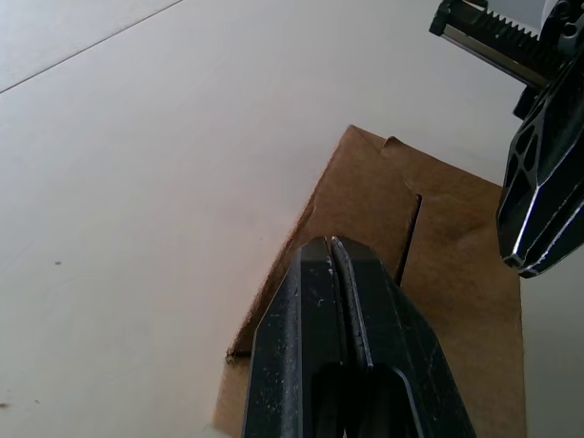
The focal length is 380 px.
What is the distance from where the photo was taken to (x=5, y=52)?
21.3cm

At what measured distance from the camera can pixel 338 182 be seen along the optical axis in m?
0.121

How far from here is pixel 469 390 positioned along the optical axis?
90mm

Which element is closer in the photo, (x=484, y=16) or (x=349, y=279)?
(x=349, y=279)

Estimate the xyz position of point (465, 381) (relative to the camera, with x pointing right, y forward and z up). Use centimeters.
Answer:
(4.3, 9.1, -4.0)

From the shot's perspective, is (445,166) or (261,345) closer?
(261,345)

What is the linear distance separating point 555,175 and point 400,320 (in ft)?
0.166

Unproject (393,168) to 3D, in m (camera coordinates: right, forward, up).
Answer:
(0.035, 0.127, 0.017)

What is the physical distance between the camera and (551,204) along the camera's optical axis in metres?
0.081

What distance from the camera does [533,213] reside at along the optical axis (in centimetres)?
8.2

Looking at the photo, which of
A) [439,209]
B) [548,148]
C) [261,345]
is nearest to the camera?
[261,345]

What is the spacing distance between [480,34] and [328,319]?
0.127 metres

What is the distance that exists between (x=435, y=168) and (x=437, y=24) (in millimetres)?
59

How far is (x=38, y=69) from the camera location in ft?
0.687

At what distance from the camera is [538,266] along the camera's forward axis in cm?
8.1

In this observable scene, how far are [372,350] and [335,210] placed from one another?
0.061 meters

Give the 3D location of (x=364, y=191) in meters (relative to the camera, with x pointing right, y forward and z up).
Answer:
(0.023, 0.120, 0.009)

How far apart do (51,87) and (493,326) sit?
0.233 metres

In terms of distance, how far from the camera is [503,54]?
0.133 metres

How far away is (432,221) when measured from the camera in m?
0.119

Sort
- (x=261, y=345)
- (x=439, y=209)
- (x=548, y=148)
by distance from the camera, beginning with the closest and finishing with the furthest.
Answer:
1. (x=261, y=345)
2. (x=548, y=148)
3. (x=439, y=209)

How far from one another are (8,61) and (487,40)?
0.796ft
